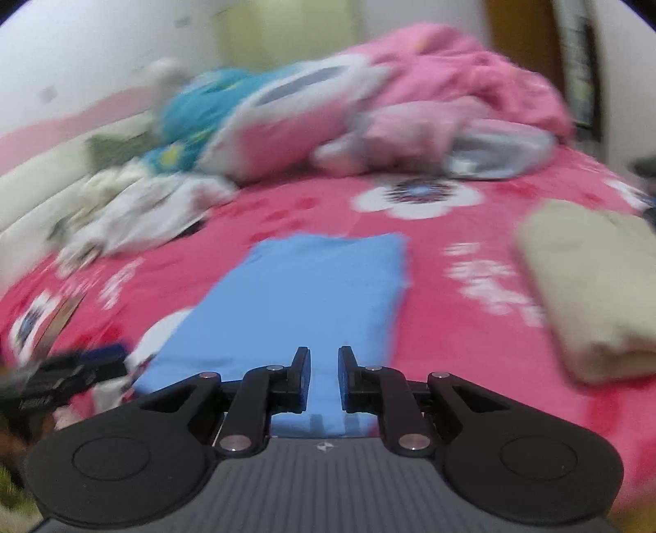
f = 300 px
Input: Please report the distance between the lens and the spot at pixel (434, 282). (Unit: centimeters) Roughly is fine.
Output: That's 32 cm.
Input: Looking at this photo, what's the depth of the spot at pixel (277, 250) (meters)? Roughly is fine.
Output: Close to 0.42 m.
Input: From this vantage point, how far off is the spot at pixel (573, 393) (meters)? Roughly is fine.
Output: 0.16 m or so.
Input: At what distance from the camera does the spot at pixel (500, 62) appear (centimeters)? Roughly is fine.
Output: Its depth is about 70 cm.
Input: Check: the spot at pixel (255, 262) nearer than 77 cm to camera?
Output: Yes.
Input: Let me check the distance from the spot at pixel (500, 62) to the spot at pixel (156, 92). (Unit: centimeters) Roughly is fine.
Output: Roughly 130 cm.
